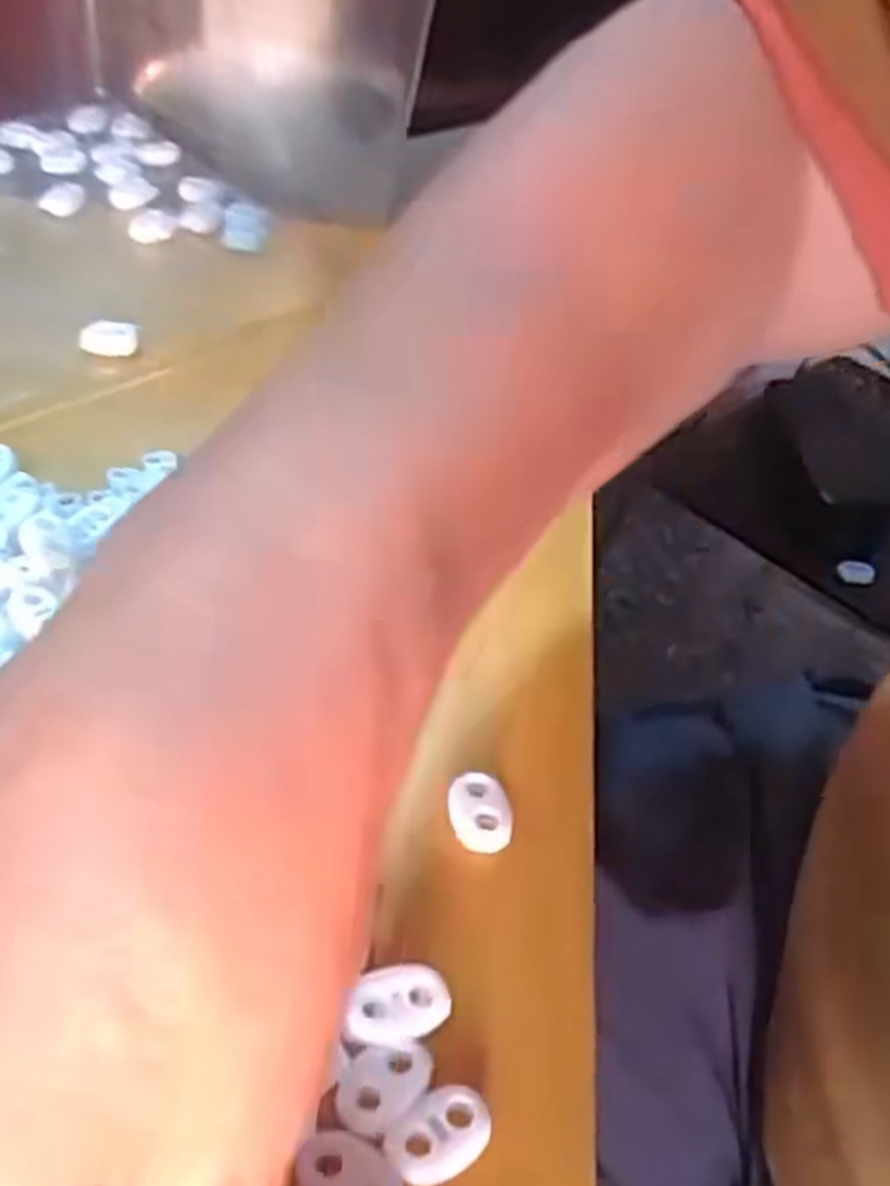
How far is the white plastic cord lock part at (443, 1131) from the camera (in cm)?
19.7
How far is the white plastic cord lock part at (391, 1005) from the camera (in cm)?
21.1
